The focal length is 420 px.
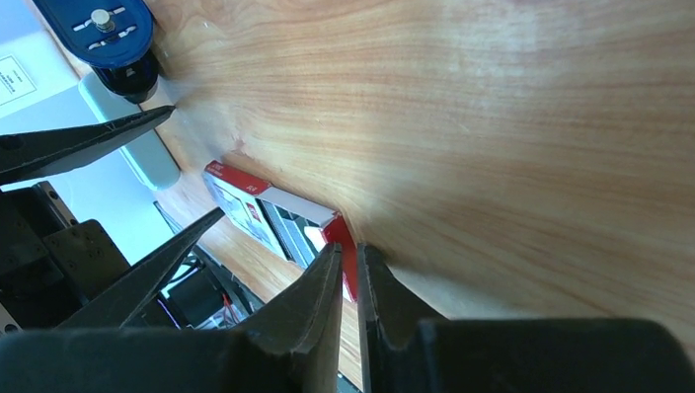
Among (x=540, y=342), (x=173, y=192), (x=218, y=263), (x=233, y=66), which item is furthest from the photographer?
(x=218, y=263)

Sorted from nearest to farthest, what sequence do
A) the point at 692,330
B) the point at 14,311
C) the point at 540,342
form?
the point at 540,342
the point at 692,330
the point at 14,311

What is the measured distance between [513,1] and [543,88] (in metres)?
0.013

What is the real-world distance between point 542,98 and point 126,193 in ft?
2.745

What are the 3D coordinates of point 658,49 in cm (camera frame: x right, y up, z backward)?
(3.7, 1.7, -4.9)

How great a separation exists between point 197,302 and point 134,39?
0.423m

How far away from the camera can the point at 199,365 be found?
0.032 metres

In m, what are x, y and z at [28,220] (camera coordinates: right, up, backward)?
(-0.175, -0.013, -0.232)

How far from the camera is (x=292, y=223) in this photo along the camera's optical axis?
16.8 cm

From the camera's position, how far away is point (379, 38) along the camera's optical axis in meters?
0.085

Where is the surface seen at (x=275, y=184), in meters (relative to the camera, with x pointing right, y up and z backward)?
(-0.031, 0.005, -0.187)

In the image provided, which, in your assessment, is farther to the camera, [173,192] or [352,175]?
[173,192]

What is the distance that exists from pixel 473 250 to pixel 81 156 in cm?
21.4

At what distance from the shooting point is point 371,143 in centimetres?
11.0

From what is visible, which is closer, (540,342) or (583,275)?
(540,342)

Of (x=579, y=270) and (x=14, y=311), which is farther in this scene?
(x=14, y=311)

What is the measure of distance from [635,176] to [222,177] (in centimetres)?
18.9

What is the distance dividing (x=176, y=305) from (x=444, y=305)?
1.591ft

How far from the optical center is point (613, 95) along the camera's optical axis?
5.6 centimetres

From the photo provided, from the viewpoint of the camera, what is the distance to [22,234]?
0.205 meters

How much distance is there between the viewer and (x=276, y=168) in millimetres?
176

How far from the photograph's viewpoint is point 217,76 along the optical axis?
16.9cm

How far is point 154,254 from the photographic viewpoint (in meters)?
0.230
